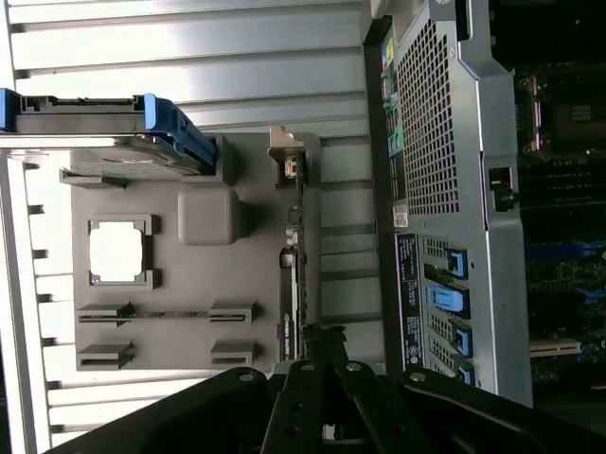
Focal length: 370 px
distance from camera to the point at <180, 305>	32.7 centimetres
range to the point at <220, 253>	32.7 centimetres
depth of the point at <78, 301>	32.5 centimetres
